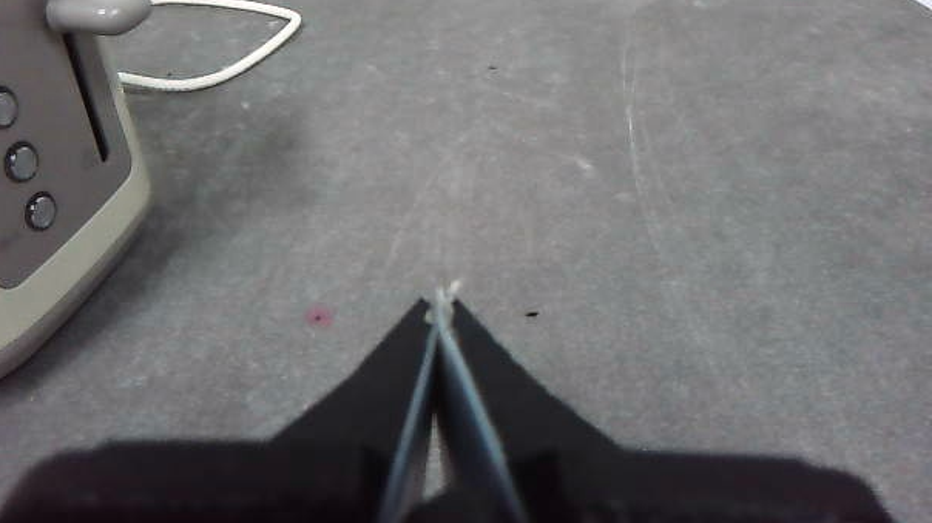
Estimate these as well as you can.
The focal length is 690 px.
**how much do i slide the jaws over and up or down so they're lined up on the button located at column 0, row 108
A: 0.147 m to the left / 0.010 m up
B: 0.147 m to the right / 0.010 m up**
A

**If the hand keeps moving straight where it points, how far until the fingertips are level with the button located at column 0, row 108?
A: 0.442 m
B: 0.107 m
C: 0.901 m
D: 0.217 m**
B

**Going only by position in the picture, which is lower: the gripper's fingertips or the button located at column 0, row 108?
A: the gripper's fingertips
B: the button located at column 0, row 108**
A

